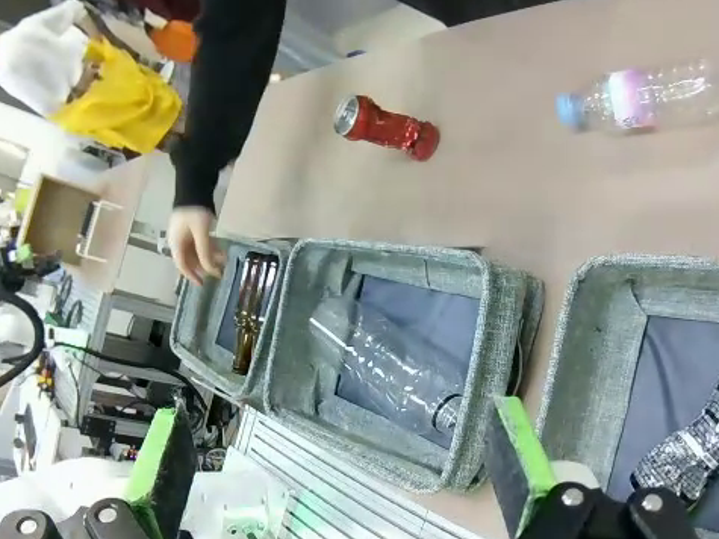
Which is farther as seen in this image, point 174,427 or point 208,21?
point 208,21

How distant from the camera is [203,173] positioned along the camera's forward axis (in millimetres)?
742

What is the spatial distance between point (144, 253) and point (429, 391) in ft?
6.938

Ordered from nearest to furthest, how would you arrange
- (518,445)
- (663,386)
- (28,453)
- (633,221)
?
(518,445) < (663,386) < (633,221) < (28,453)

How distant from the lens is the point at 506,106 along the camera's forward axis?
611 millimetres

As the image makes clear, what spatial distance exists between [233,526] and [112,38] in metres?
2.307

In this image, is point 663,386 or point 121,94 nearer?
point 663,386

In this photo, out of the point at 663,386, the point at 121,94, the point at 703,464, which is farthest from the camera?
the point at 121,94

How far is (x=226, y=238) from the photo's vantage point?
87.5 centimetres

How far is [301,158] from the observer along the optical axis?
914 mm

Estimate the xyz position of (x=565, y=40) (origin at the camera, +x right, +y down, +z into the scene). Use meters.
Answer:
(0.239, -0.262, 0.565)

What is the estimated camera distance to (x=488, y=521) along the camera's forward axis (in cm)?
49.0

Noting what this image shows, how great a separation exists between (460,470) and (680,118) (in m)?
0.382

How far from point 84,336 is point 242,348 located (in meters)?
1.571

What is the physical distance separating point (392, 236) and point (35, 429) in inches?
96.91

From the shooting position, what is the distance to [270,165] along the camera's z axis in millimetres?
985

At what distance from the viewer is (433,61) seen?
72.5 cm

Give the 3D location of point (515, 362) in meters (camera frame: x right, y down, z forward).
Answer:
(0.147, 0.087, 0.500)

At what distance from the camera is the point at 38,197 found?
218.8 centimetres

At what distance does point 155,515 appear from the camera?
10.4cm

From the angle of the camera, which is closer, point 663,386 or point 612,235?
point 663,386

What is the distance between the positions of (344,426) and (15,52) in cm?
213.5

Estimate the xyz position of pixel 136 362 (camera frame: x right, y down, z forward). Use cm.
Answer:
(-97.7, 41.1, 226.4)
